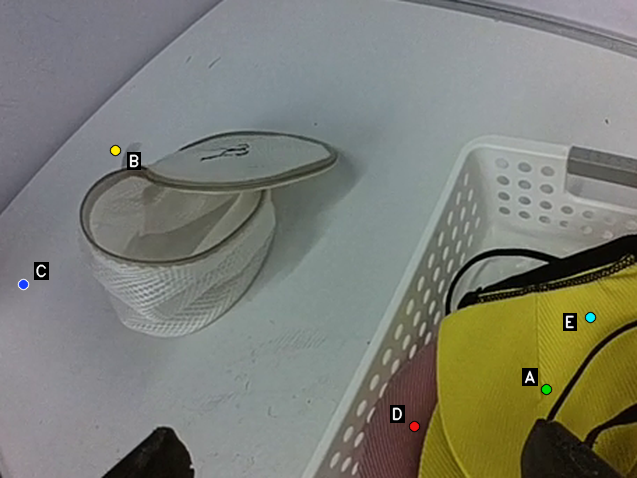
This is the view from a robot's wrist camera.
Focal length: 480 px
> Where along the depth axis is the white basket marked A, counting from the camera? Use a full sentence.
The camera is separated from the white basket marked A by 8.4 inches.
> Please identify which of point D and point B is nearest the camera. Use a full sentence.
Of point D and point B, the one in front from the camera's view is point D.
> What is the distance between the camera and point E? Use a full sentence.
Point E lies at roughly 8.3 inches from the camera.
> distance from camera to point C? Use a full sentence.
The image puts point C at a depth of 20.0 inches.
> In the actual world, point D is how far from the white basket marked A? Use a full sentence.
Measured point to point, point D and the white basket marked A are 2.8 inches apart.
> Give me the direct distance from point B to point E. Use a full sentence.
The distance of point B from point E is about 22.3 inches.
